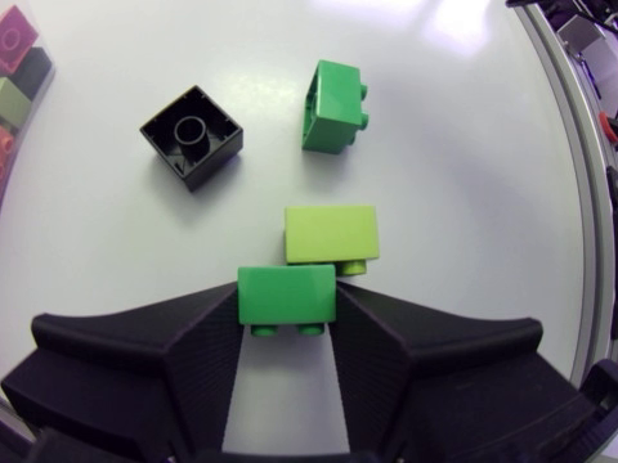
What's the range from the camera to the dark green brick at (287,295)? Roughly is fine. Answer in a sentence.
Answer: The depth is 0.09 metres.
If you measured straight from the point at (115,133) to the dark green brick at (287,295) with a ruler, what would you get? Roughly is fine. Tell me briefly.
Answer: Just about 0.12 metres.
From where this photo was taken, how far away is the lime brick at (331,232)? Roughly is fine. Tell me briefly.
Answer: Looks like 0.10 metres.
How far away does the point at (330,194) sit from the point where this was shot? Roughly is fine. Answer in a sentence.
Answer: The depth is 0.14 metres.
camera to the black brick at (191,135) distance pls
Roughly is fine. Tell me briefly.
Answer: Around 0.11 metres.
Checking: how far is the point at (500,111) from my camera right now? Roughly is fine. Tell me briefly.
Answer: Roughly 0.18 metres.
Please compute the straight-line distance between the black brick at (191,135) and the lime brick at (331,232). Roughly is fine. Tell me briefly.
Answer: Straight line: 0.07 metres.
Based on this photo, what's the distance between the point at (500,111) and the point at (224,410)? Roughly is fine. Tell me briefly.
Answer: Straight line: 0.25 metres.
